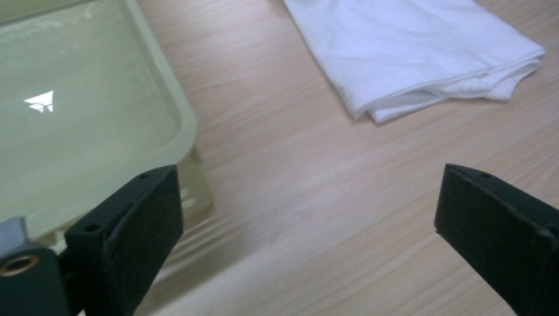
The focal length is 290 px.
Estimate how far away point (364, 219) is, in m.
0.182
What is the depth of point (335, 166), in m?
0.200
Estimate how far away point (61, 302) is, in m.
0.049
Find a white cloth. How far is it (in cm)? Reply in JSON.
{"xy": [408, 54], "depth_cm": 23.2}
